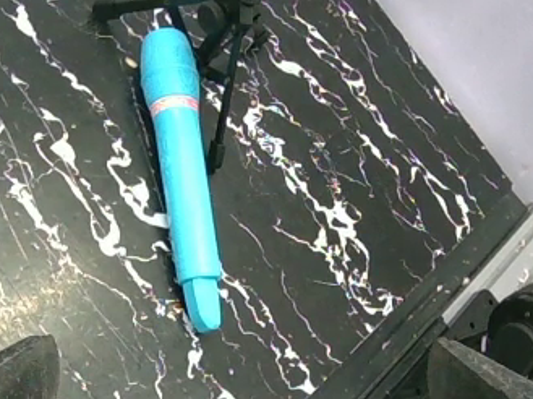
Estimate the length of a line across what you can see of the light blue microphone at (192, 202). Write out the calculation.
Actual size ≈ 23.3 cm
Opposite edges: (161, 30), (215, 328)
Size in pixels = √((215 - 161)² + (328 - 30)²) = 303 px
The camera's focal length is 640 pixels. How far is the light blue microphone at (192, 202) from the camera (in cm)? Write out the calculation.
Distance from the camera = focal length · actual size / size in pixels = 640 · 23.3 / 303 = 49.2 cm
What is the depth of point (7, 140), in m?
0.44
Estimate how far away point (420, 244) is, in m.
0.60
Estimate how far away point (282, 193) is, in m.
0.54
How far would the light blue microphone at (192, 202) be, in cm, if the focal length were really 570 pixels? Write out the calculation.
Distance from the camera = focal length · actual size / size in pixels = 570 · 23.3 / 303 = 43.8 cm
